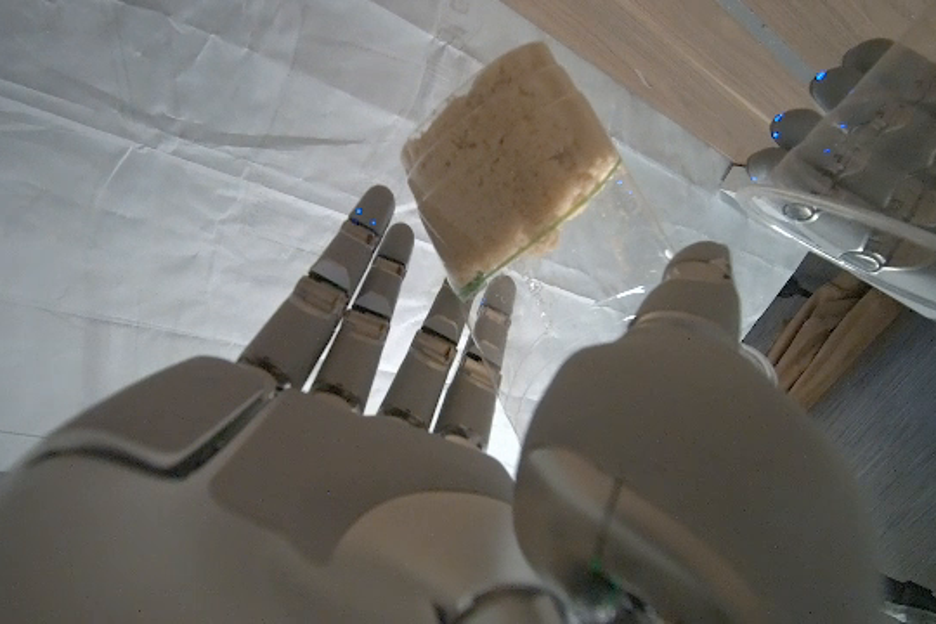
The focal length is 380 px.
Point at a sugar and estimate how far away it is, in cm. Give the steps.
Location: (510, 158)
Endpoints: (450, 101), (550, 234)
Apparent size = sqrt((550 - 450)^2 + (234 - 101)^2) = 166 px
Physical size ≈ 4.7 cm
Distance = focal length * physical size / apparent size = 380 * 4.7 / 166 = 10.8 cm
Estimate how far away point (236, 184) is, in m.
0.533
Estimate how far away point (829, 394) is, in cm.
146.6
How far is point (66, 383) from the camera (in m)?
0.595
